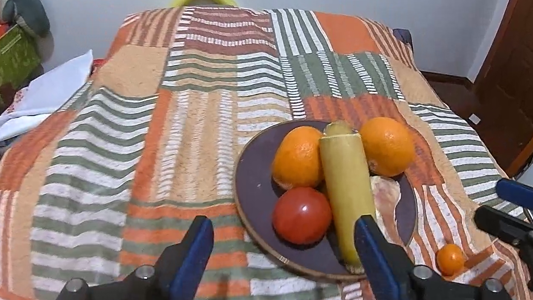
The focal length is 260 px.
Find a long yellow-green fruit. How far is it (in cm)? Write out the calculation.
Pixel: (344, 165)
Endpoints: (329, 200), (372, 193)
Span in the image = √((372 − 329)² + (200 − 193)²) = 44 px
Physical span ≈ 3.4 cm
Distance = focal length × physical span ÷ span in the image = 260 × 3.4 ÷ 44 = 20.1 cm
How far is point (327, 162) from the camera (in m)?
0.203
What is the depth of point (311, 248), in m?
0.216
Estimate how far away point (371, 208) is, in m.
0.192
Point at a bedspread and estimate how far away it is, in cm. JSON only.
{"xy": [112, 179], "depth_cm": 23.1}
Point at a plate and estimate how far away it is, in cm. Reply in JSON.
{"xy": [257, 194], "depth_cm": 24.5}
